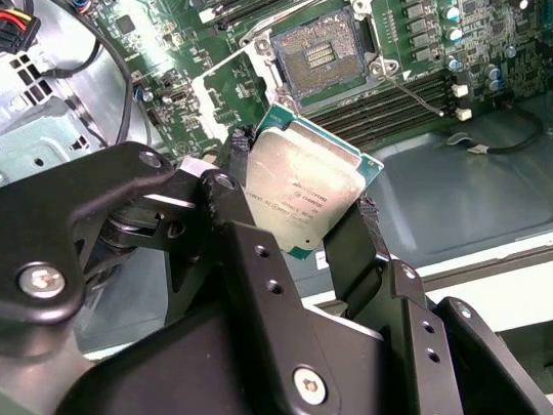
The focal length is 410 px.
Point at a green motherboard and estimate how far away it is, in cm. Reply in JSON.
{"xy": [375, 51], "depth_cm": 29.2}
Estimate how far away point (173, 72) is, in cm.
30.6
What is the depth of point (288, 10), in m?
0.276
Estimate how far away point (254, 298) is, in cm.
7.5
